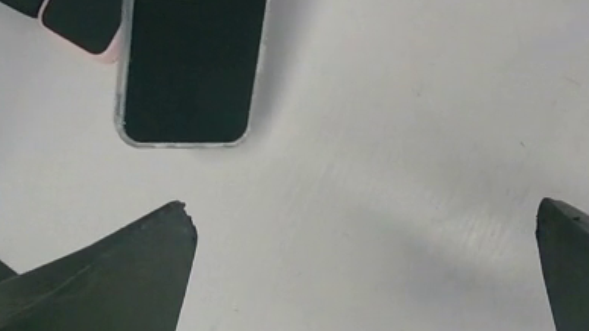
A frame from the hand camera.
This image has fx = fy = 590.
Measured left/right from the fingertips, the dark phone at 188,75 sits 3.7 in to the left.
Only counting the approach direction, the dark phone at 188,75 is forward of the fingertip plane by 5.7 in.
